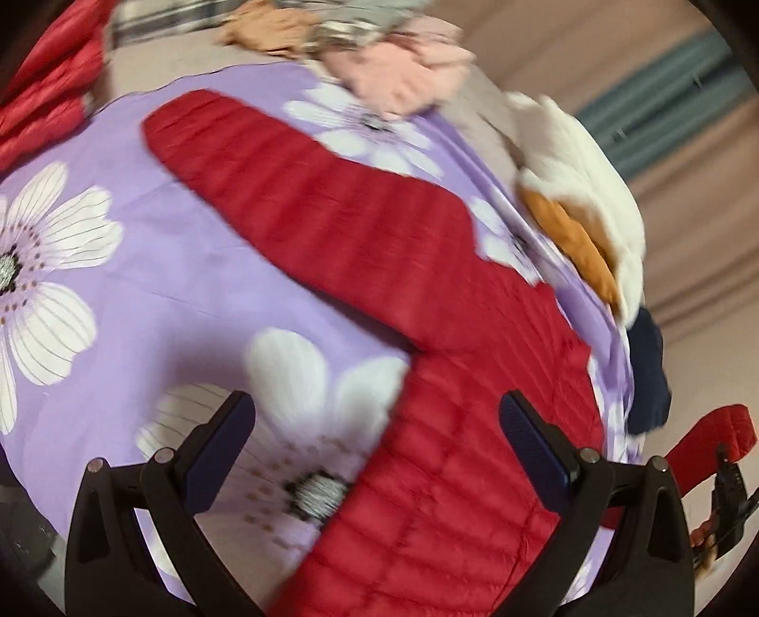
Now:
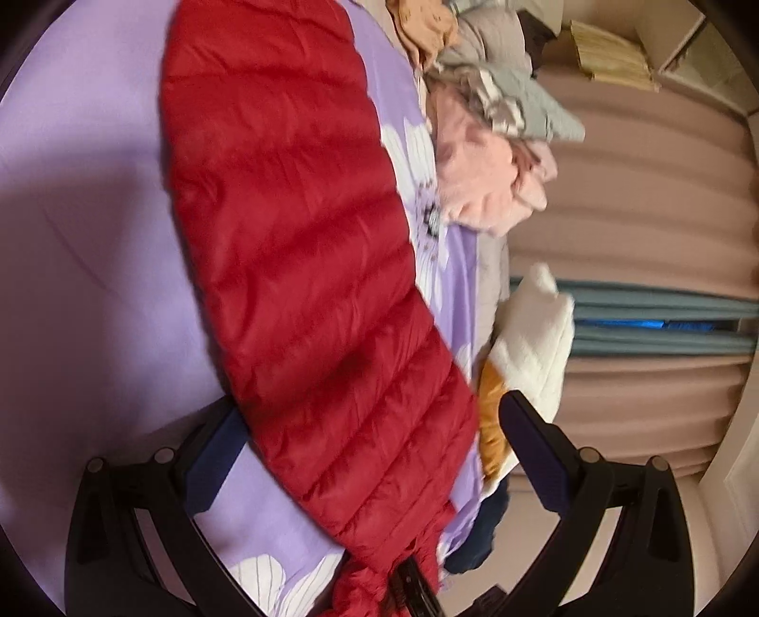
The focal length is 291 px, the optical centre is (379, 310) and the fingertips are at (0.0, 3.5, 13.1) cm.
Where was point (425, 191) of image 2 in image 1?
[354, 112]
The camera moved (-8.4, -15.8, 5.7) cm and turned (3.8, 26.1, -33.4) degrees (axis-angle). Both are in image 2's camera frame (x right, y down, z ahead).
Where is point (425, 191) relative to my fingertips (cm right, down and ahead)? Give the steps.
In image 1: (354, 112)
Lens distortion: too large to triangulate
Depth by eye ~ 31.3 cm
Right of the camera ~ 5.3 cm
Down from the camera ~ -13.7 cm
Offset = (right, down, depth) - fingertips = (5.3, -13.7, 31.3) - (0.0, 3.5, 13.1) = (5.3, -17.2, 18.2) cm
Between the fingers? no
